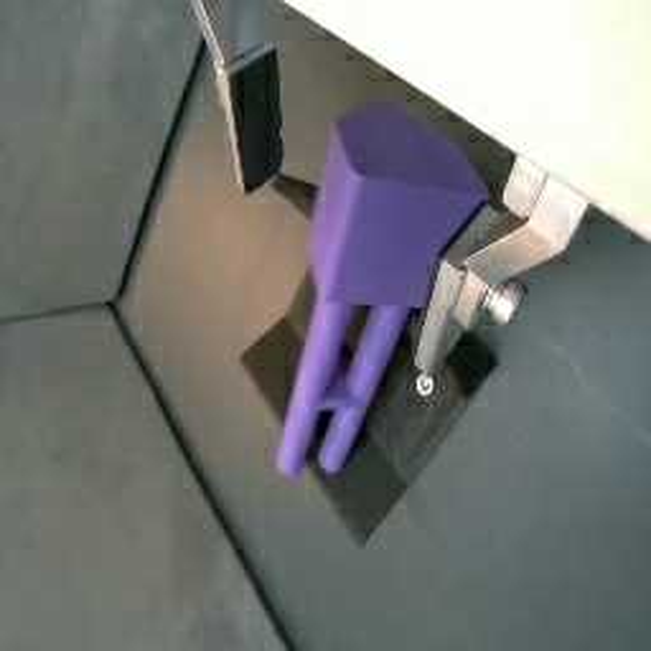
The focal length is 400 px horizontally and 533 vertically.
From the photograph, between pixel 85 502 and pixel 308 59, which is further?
pixel 85 502

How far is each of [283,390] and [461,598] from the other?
14.4 cm

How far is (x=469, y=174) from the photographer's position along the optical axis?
14.3 cm

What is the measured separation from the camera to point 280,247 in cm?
29.2

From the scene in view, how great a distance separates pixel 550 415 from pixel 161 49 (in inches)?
13.29

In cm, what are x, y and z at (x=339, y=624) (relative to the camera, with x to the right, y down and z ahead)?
(1.5, 16.1, 28.3)

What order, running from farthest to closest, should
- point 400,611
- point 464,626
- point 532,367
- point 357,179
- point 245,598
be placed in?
point 245,598
point 400,611
point 464,626
point 532,367
point 357,179

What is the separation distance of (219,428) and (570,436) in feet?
0.838

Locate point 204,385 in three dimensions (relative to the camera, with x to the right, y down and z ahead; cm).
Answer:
(-9.9, 3.9, 34.6)

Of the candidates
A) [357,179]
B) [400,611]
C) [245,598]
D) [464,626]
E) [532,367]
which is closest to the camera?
[357,179]

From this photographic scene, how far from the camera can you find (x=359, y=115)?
0.470ft

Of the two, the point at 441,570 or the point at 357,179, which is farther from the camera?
the point at 441,570

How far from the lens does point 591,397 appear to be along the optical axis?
0.194 m

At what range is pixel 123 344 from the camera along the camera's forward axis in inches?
15.69

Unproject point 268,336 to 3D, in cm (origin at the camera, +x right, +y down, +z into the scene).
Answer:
(-3.5, 0.6, 27.8)

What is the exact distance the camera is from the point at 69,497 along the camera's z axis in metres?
0.343

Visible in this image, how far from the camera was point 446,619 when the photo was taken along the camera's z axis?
9.46 inches

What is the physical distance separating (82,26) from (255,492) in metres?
0.308

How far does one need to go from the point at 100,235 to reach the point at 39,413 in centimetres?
13.9

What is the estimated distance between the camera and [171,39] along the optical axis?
1.029ft

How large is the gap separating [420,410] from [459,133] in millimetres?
120

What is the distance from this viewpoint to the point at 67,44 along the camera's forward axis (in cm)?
31.2

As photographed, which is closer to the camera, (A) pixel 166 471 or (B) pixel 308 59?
(B) pixel 308 59
